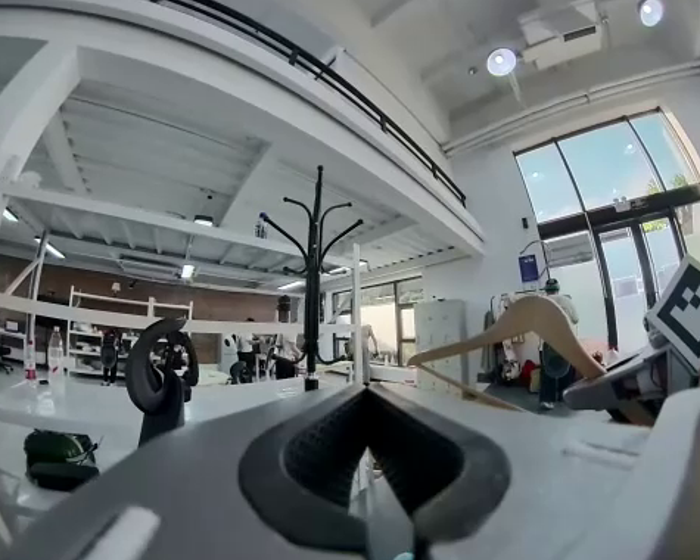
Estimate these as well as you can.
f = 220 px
**Please report the distance between the lens and the rack @ column 316, row 277.**
About 0.78 meters.

**the depth at the spot at column 282, row 183?**
Approximately 2.14 meters.

**Depth reading at the spot at column 535, row 354?**
I'd say 2.77 meters.

**Measure the rack @ column 316, row 277 to the spot at column 316, row 106, straight line.**
1.34 meters or so.

**From the camera's point of view, is the spot at column 397, row 291 more than 2 meters away? Answer yes or no.**
Yes

